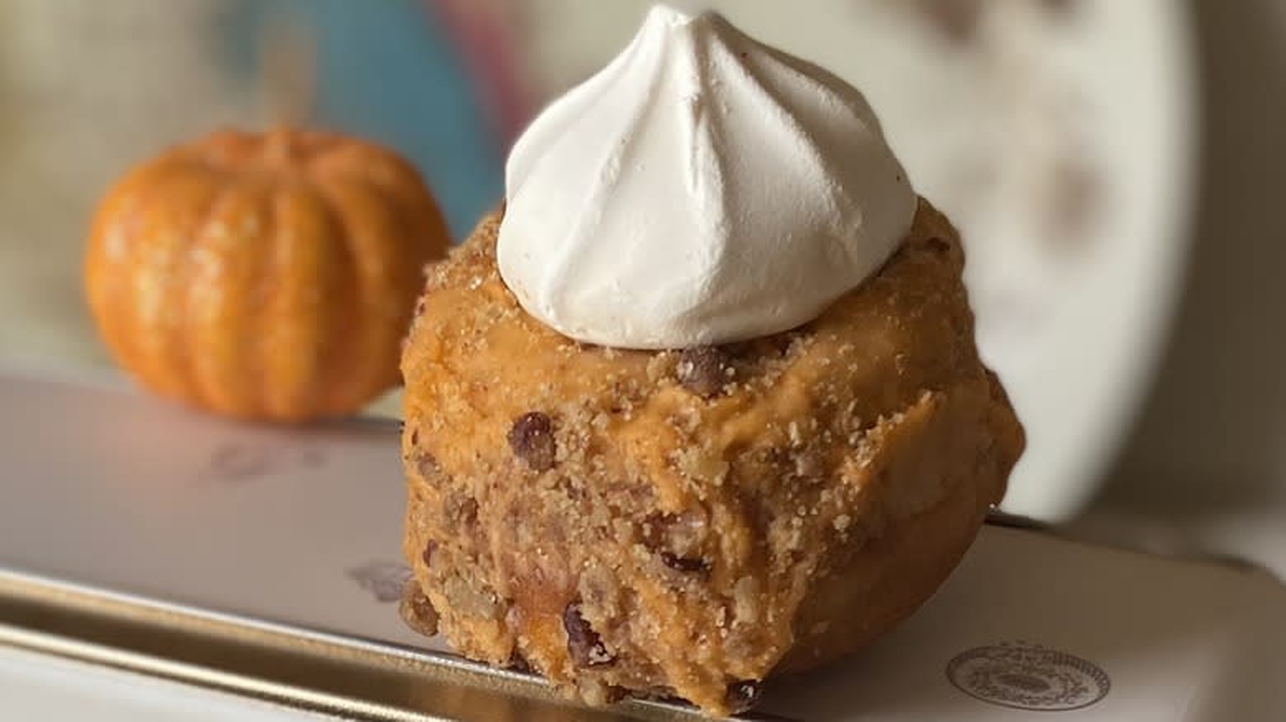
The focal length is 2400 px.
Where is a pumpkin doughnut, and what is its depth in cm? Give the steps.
Pixel: (694, 478)
Edges: (408, 513), (1021, 439)
Size in pixels = √((1021 − 408)² + (513 − 439)²) = 617 px
Actual size ≈ 7.6 cm
Distance = focal length × actual size ÷ size in pixels = 2400 × 7.6 ÷ 617 = 29.6 cm
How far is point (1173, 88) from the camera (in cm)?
42.4
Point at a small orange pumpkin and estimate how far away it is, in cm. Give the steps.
Pixel: (262, 271)
Edges: (88, 294), (447, 244)
Size in pixels = √((447 − 88)² + (294 − 244)²) = 362 px
Actual size ≈ 6.0 cm
Distance = focal length × actual size ÷ size in pixels = 2400 × 6.0 ÷ 362 = 39.8 cm
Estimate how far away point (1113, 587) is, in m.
0.335
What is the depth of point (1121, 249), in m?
0.438
